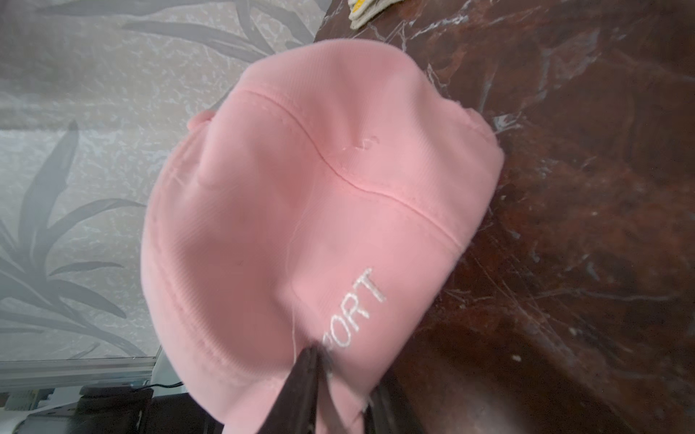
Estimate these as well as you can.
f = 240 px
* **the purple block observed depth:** purple block not found
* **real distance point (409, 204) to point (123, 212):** 54.2cm
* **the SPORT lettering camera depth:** 8.8cm
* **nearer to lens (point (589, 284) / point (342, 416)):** point (342, 416)
